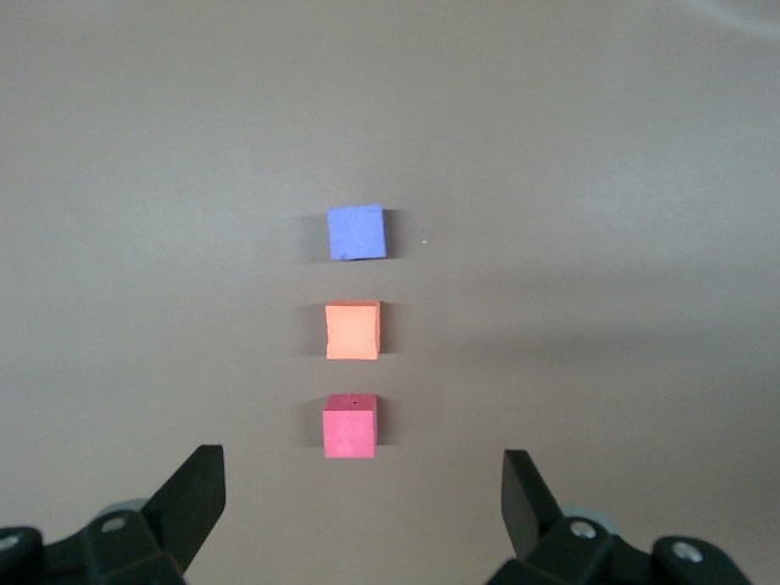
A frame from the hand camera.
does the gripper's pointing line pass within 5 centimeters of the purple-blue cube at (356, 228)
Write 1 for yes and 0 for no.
0

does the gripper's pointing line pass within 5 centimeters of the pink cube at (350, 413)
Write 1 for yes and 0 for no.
0

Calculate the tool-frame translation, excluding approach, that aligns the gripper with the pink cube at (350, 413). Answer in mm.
left by 42 millimeters, down by 109 millimeters

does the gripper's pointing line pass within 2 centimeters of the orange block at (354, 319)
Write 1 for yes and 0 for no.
0

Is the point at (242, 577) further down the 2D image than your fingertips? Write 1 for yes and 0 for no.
1

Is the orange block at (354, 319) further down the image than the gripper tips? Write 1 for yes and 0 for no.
0

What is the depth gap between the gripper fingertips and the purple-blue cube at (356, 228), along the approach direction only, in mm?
378 millimeters

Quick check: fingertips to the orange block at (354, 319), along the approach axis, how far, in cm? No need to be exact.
38 centimeters

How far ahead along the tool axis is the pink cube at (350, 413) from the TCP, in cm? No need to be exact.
39 centimeters

